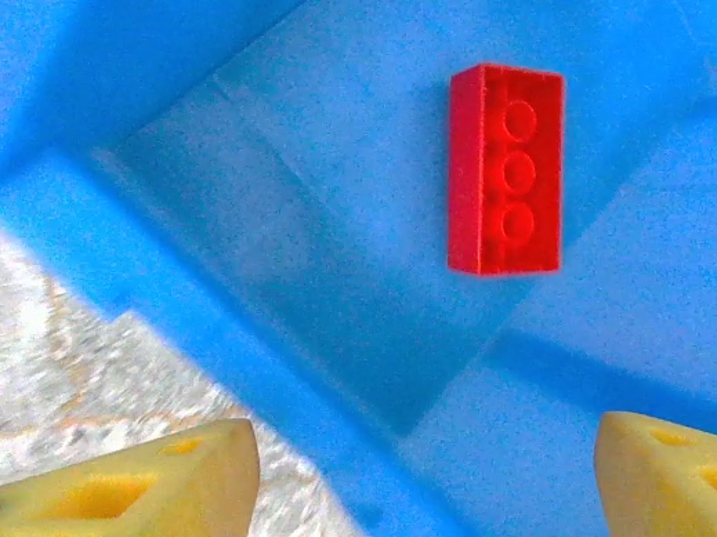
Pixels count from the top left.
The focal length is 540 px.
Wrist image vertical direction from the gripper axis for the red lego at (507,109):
up
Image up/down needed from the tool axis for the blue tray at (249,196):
up
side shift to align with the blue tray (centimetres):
5.1 to the left
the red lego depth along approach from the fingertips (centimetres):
10.1
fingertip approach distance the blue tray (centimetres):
7.7
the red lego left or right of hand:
right
